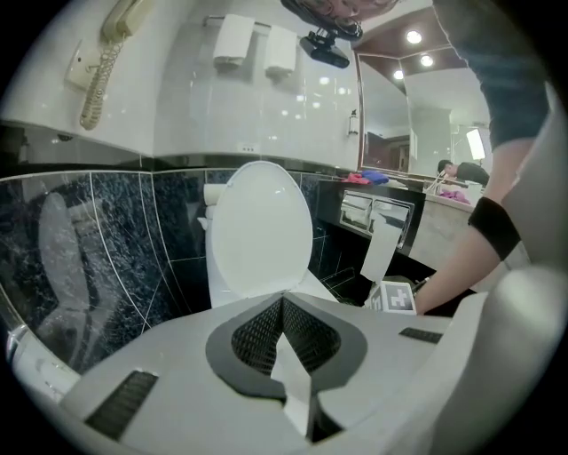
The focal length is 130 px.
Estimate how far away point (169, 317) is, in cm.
38.4
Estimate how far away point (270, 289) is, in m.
0.440
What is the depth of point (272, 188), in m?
0.430
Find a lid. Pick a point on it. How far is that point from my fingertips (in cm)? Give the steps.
Where the fingertips would meet: pixel (290, 287), depth: about 11.0 cm
Lid: pixel (261, 231), depth: about 42.6 cm
Ahead = object depth - fingertip depth = 42.6 - 11.0 = 31.6 cm
Right of the fingertips: about -7.3 cm
Down from the fingertips: about -3.4 cm
Straight-line distance = sqrt(ahead^2 + right^2 + down^2) = sqrt(31.6^2 + (-7.3)^2 + (-3.4)^2) = 32.6 cm
